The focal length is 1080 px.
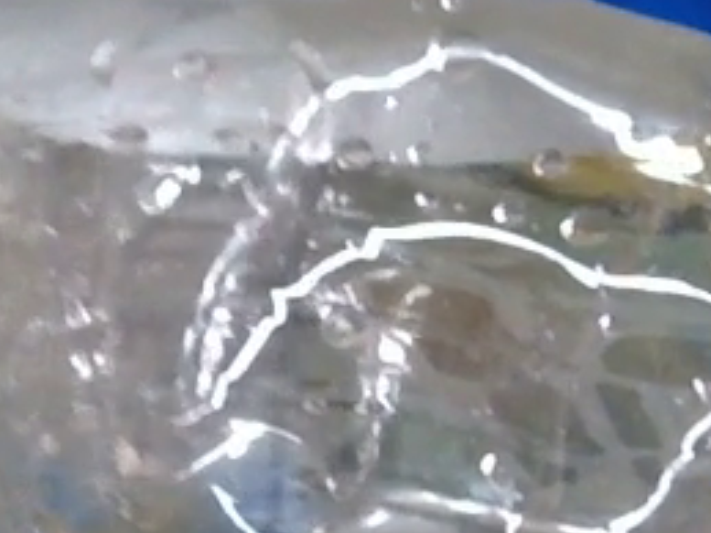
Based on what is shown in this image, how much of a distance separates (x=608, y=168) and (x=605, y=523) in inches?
0.89

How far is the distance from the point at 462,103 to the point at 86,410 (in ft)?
0.10

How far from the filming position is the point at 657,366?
0.07 metres

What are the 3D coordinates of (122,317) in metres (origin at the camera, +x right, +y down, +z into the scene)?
(-0.014, 0.003, 0.065)

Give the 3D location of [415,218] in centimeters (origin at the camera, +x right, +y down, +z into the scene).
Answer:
(0.4, -0.3, 6.5)

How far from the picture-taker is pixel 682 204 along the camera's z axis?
7.0cm

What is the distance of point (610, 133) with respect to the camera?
0.221 ft

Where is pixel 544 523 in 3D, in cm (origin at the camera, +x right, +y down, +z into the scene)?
(1.2, 1.6, 6.7)

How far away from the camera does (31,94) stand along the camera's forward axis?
2.65 inches

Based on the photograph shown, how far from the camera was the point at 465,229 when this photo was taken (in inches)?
2.59

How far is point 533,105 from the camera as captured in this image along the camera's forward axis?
66 millimetres

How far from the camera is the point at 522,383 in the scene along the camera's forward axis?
0.07m

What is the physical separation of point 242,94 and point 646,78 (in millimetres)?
25

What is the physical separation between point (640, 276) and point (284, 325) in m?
0.02

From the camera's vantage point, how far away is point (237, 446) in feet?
0.21

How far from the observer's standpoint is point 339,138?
2.53 inches

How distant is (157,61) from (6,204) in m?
0.01
